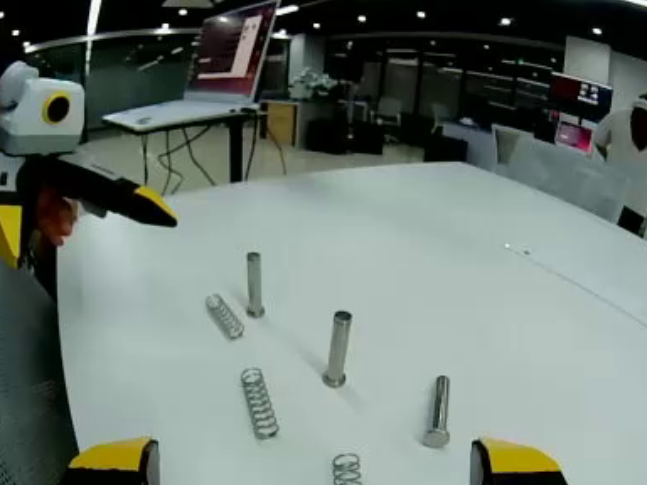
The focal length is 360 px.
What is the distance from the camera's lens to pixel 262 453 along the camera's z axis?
0.583ft

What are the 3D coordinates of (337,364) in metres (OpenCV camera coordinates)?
(0.010, 0.083, 0.233)

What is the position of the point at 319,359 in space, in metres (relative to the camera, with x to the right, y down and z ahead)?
(-0.003, 0.087, 0.257)

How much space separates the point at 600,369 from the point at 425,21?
5614 millimetres

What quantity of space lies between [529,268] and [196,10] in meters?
5.593

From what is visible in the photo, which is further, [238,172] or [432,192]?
[238,172]

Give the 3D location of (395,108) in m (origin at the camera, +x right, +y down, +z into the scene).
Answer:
(1.031, -1.939, 4.818)

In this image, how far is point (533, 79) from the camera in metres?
3.829

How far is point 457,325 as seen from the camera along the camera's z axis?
30.6 cm

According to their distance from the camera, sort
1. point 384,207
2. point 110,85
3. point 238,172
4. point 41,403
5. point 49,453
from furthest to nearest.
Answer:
1. point 110,85
2. point 238,172
3. point 384,207
4. point 41,403
5. point 49,453

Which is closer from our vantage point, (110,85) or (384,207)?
(384,207)

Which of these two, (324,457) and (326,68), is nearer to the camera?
(324,457)

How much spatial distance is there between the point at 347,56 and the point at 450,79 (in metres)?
1.575

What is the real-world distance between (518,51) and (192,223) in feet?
17.081

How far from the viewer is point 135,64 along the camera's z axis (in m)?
4.260

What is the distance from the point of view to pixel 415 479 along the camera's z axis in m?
0.166

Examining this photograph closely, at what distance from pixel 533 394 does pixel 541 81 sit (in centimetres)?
503.3

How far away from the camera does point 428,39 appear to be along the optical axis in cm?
453.0

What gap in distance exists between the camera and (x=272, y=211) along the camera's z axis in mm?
538

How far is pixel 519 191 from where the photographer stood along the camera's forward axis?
87.1 cm

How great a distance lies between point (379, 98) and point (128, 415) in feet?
17.598

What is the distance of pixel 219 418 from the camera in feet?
0.650

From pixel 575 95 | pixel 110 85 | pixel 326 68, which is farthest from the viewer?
pixel 326 68
